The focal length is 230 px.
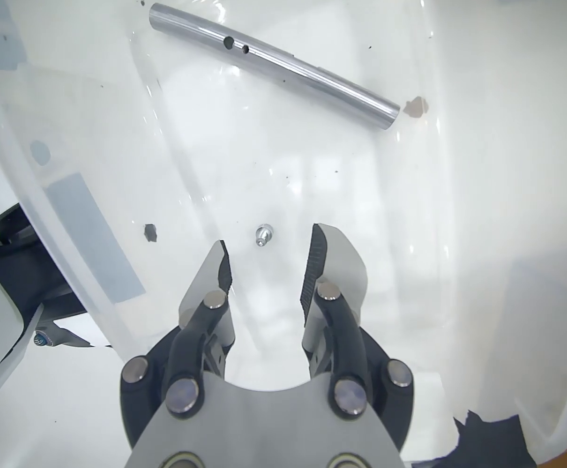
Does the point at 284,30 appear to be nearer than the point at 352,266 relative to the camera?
No

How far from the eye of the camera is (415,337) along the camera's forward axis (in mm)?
200

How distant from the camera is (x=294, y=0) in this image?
0.121 meters

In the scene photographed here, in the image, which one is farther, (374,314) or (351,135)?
(374,314)

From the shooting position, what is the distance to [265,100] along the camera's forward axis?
0.141m

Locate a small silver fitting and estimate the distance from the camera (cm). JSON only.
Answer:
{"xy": [263, 233], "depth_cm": 17.5}

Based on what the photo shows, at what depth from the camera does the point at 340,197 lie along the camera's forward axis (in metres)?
0.162

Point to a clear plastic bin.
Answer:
(455, 181)

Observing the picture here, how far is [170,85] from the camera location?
0.464 feet

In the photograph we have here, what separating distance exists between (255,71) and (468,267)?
20.8 cm

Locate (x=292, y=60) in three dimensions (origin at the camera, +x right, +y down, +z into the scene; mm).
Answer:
(5, -100, 124)

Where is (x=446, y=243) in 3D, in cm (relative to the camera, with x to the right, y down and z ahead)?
(12.1, 0.8, 16.7)

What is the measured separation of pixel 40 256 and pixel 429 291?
765 millimetres

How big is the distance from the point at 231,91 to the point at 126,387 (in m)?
0.159

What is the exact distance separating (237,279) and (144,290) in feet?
0.299

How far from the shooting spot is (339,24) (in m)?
0.124

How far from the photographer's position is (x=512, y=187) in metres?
0.150

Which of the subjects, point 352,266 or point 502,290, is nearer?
point 352,266

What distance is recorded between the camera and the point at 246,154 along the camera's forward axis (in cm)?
15.5

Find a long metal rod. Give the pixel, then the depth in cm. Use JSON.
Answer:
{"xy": [272, 64], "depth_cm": 12.6}
